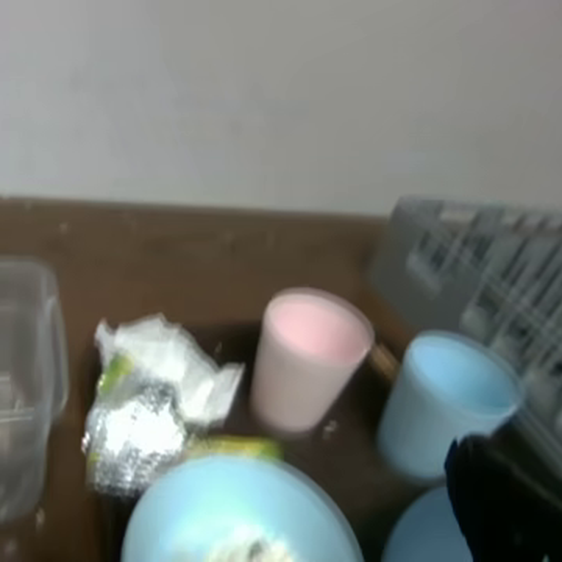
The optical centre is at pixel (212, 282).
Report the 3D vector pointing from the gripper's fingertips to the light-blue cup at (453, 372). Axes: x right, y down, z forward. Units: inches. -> (7.1, 1.3, 11.1)
